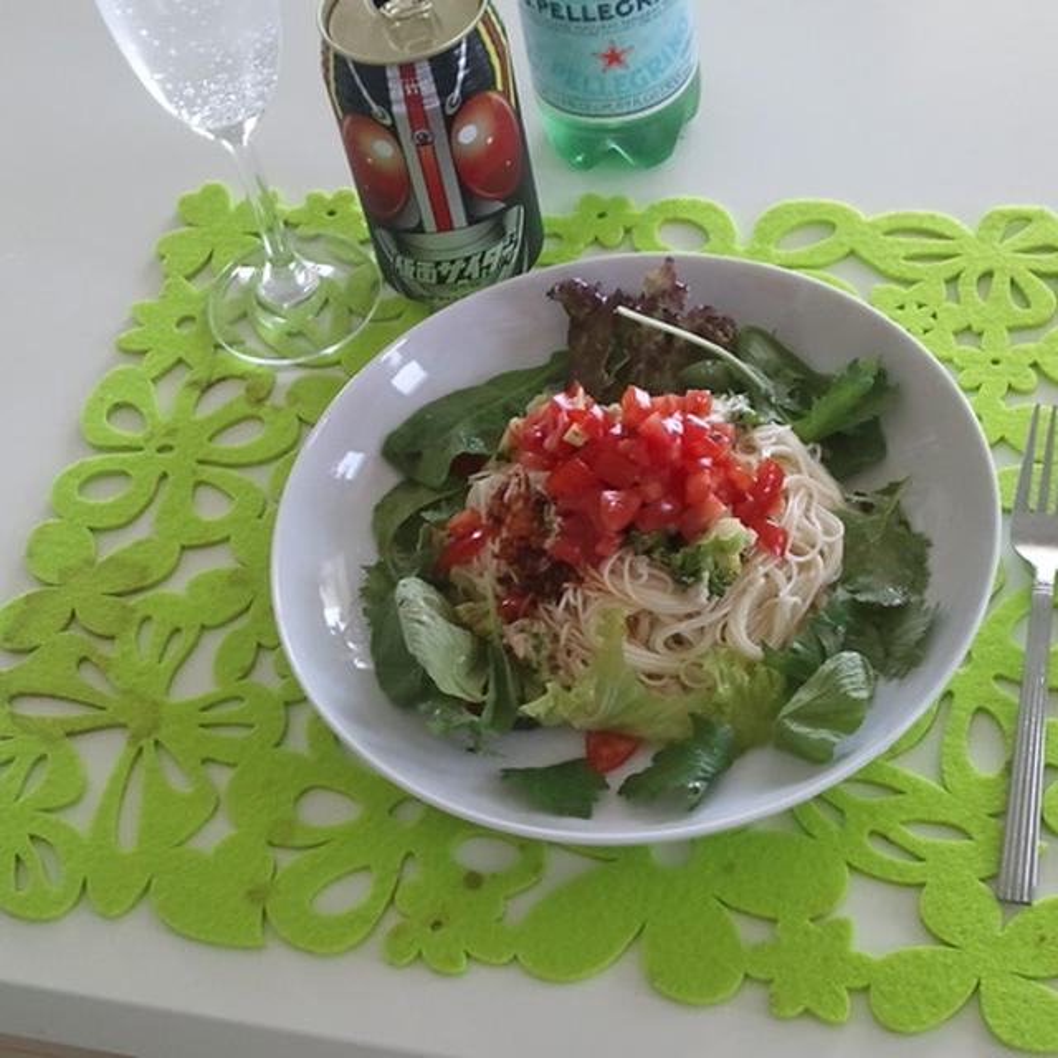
Q1. Tell me the distance between the camera and the green lettuce leaf seen at 657,710.
Options: 70.6 centimeters | 35.1 centimeters
A1. 70.6 centimeters

Q2. Could you estimate how far the spot at pixel 875,37 is from the camera?
Options: 10.3 centimeters | 94.0 centimeters | 21.6 centimeters | 45.0 centimeters
A2. 94.0 centimeters

Q3. Compare the depth of the silver fork seen at 1035,673 and the glass stem seen at 268,222. Which is farther?
Options: the glass stem | the silver fork
A3. the glass stem

Q4. Say the depth of the spot at pixel 868,47.
Options: 93.6 centimeters | 759.8 centimeters | 378.1 centimeters | 188.1 centimeters
A4. 93.6 centimeters

Q5. distance camera the spot at pixel 478,328
Options: 39.0 centimeters | 81.5 centimeters | 18.7 centimeters | 170.2 centimeters
A5. 81.5 centimeters

Q6. Between the spot at pixel 478,328 and the green lettuce leaf seen at 657,710, how far is it?
Options: 18.1 centimeters | 37.3 centimeters | 26.0 centimeters | 12.6 centimeters
A6. 18.1 centimeters

Q7. What's the z-distance of the spot at pixel 88,443 from the camera?
Options: 369.9 centimeters | 40.7 centimeters | 177.3 centimeters | 85.0 centimeters
A7. 85.0 centimeters

